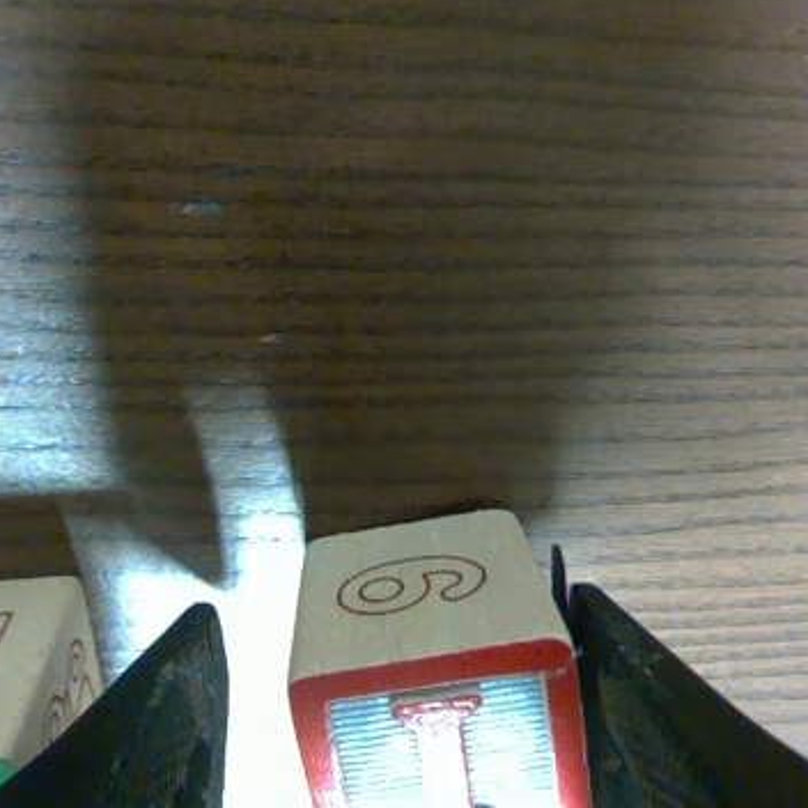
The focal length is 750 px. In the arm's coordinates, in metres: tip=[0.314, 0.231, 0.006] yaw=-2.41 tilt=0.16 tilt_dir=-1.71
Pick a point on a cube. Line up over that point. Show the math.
Cube: pixel (434, 682)
Where the gripper would land: (377, 665)
Gap right in the picture ~ 0.004 m
Gap up in the picture ~ 0.009 m, ignoring height (the point only appears below the landing spot because of the viewpoint)
Picture right, in the arm's axes = (cos(yaw), sin(yaw)) = (cos(-2.41), sin(-2.41)) = (-0.744, -0.668)
Picture up, in the arm's axes = (-sin(yaw), cos(yaw)) = (0.668, -0.744)
Move = gap right * picture right + gap up * picture up = 0.004 * (-0.744, -0.668) + 0.009 * (0.668, -0.744) = (0.003, -0.009) m
New position = tip + move = (0.314, 0.231) + (0.003, -0.009) = (0.317, 0.222) m
Distance to move = sqrt(0.003**2 + (-0.009)**2) = 0.009 m
Lined up already (within 0.02 m)? 0.009 < 0.02, so yes
